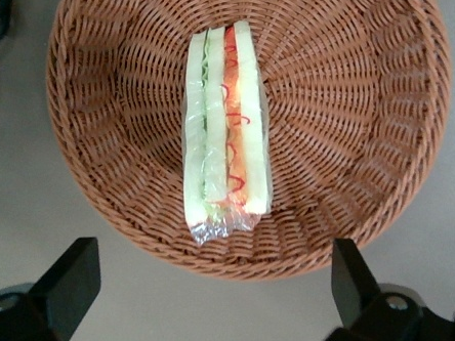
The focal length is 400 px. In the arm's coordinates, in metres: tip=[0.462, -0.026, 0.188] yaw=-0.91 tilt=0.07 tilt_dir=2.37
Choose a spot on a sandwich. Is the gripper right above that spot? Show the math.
Sandwich: pixel (224, 131)
Spot straight below the gripper: (235, 188)
Gap right in the image: about -0.009 m
Gap up in the image: about 0.028 m
Image right, in the arm's axes = (cos(yaw), sin(yaw)) = (cos(-0.91), sin(-0.91)) = (0.614, -0.790)
Image up, in the arm's axes = (-sin(yaw), cos(yaw)) = (0.790, 0.614)
Move = gap right * image right + gap up * image up = -0.009 * (0.614, -0.790) + 0.028 * (0.790, 0.614) = (0.017, 0.024) m
Target = tip + move = (0.462, -0.026) + (0.017, 0.024) = (0.479, -0.002) m
Length of the move = sqrt(0.017^2 + 0.024^2) = 0.029 m
Lined up (within 0.02 m)? 0.029 >= 0.02, so no
